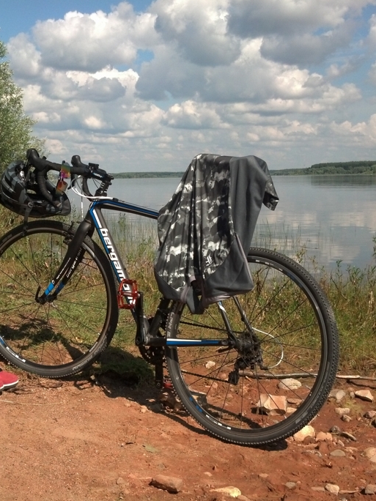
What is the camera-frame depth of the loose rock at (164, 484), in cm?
303.7
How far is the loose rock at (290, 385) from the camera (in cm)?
451.6
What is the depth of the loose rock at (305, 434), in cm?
384.0
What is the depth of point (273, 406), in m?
4.152
